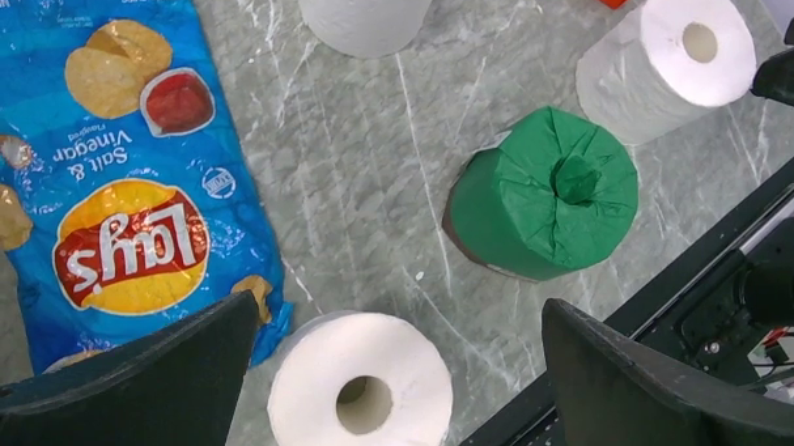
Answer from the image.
The blue chip bag at x=135, y=223 stays where it is. Does the white paper towel roll at x=675, y=62 need to move up or down in the image to get there?
=> down
Would the dark green paper towel roll at x=542, y=205 be close enough for the gripper if its fingertips can move just 30 cm? Return a boolean.
=> true
left or right: the blue chip bag at x=135, y=223 position relative to gripper in the image?
=> left
To get to the white paper towel roll at x=675, y=62, must the dark green paper towel roll at x=542, y=205 move right or left in the picture?
=> right
